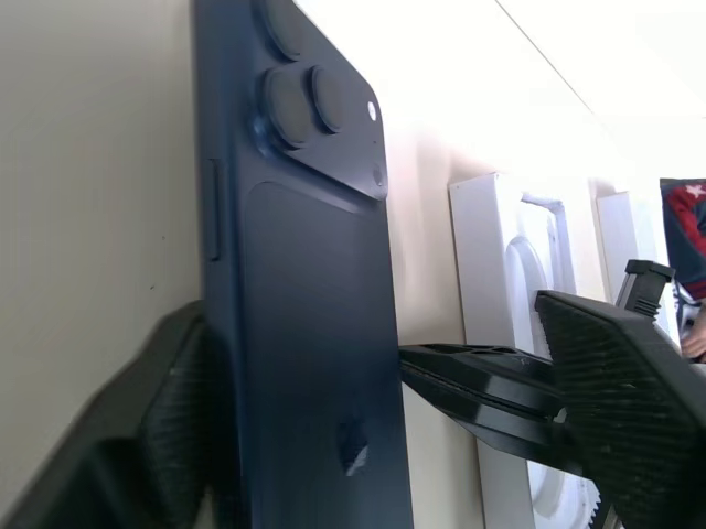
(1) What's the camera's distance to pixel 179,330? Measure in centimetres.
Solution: Approximately 7.6 cm
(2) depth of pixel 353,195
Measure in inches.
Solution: Approximately 4.8 in
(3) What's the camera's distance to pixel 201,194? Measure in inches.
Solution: Approximately 3.2 in
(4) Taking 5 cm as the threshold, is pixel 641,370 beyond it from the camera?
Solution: Yes
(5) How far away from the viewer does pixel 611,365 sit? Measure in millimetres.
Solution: Approximately 71 mm
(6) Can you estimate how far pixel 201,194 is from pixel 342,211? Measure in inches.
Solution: Approximately 1.7 in
